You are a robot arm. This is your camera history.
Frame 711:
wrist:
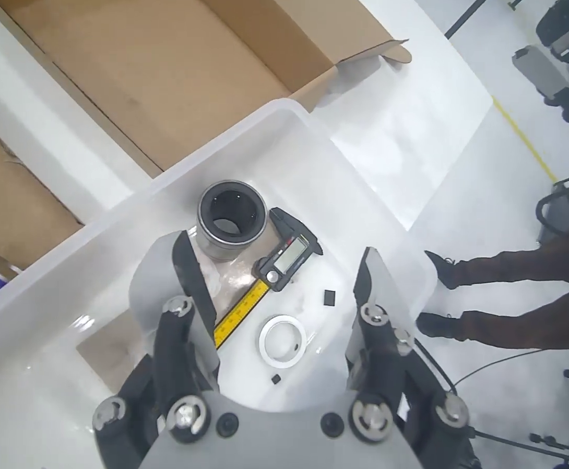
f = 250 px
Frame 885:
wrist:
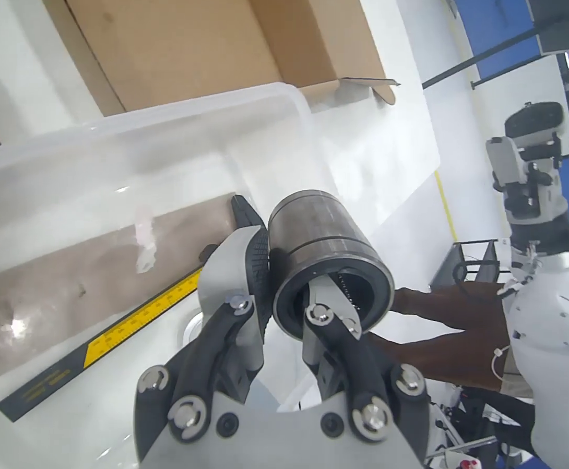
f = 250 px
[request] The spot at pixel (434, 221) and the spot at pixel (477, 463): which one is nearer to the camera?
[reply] The closer one is the spot at pixel (477, 463).
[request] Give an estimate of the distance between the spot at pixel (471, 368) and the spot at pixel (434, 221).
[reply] About 168.3 cm.
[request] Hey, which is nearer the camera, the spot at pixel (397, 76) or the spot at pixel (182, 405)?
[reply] The spot at pixel (182, 405) is nearer.
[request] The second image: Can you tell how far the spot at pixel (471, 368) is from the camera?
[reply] Roughly 82.2 cm.
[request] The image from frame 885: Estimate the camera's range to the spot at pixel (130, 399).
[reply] Looks like 18.0 cm.
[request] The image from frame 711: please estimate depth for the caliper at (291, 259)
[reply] Depth: 25.1 cm.
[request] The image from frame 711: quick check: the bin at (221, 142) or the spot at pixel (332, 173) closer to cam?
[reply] It looks like the bin at (221, 142) is nearer.
